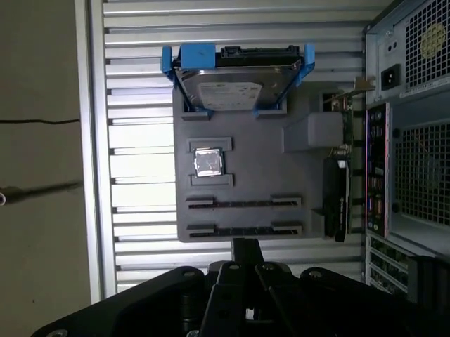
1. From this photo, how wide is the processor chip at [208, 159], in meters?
Approximately 0.035 meters.
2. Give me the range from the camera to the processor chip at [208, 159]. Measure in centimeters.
Approximately 35.1 centimeters.
